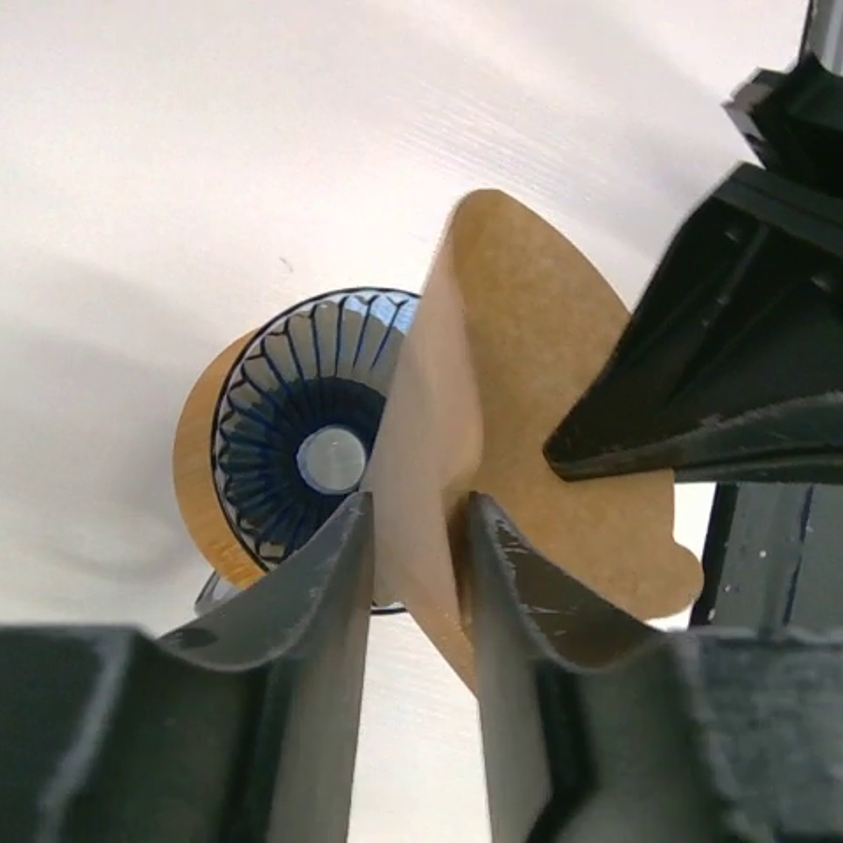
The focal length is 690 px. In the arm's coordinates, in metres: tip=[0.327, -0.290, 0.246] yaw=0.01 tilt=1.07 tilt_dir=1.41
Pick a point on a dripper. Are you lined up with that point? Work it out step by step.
Dripper: pixel (301, 413)
Spot straight below the gripper: (418, 508)
Error right in the image ≈ -0.013 m
Error up in the image ≈ 0.041 m
Image right, in the arm's axes = (cos(yaw), sin(yaw)) = (cos(0.01), sin(0.01)) = (1.000, 0.010)
Image up, in the arm's axes = (-sin(yaw), cos(yaw)) = (-0.010, 1.000)
Move = error right × image right + error up × image up = -0.013 × (1.000, 0.010) + 0.041 × (-0.010, 1.000) = (-0.013, 0.041) m
Goal = tip + move = (0.327, -0.290) + (-0.013, 0.041) = (0.314, -0.249) m
Distance to move = √((-0.013)² + 0.041²) = 0.043 m
Lined up (within 0.02 m)? 0.043 ≥ 0.02, so no
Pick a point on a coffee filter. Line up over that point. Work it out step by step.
Coffee filter: pixel (518, 336)
Spot straight below the gripper: (418, 508)
Error right in the image ≈ 0.035 m
Error up in the image ≈ 0.048 m
Image right, in the arm's axes = (cos(yaw), sin(yaw)) = (cos(0.01), sin(0.01)) = (1.000, 0.010)
Image up, in the arm's axes = (-sin(yaw), cos(yaw)) = (-0.010, 1.000)
Move = error right × image right + error up × image up = 0.035 × (1.000, 0.010) + 0.048 × (-0.010, 1.000) = (0.035, 0.048) m
Goal = tip + move = (0.327, -0.290) + (0.035, 0.048) = (0.362, -0.242) m
Distance to move = √(0.035² + 0.048²) = 0.059 m
Lined up before moving (within 0.02 m)? 0.059 ≥ 0.02, so no
